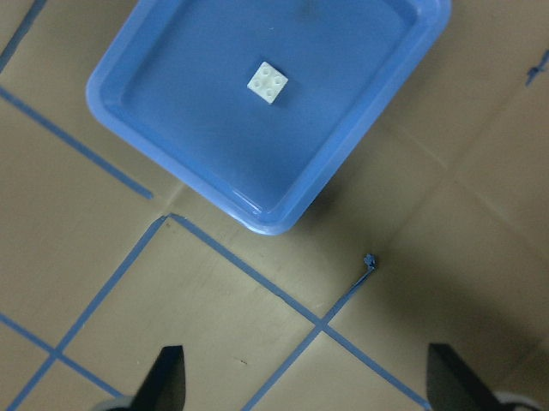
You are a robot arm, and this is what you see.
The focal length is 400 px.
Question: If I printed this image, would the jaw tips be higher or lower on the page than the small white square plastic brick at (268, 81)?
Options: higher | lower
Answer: lower

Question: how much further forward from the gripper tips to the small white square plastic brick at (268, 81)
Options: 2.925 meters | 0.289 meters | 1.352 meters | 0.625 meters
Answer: 0.289 meters

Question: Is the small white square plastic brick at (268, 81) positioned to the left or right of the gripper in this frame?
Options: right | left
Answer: left

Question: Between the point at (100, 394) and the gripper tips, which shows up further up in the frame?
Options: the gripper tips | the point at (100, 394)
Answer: the gripper tips

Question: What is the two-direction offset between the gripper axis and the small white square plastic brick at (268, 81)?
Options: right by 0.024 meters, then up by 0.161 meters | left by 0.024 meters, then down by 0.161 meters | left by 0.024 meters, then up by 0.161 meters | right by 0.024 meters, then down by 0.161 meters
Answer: left by 0.024 meters, then up by 0.161 meters

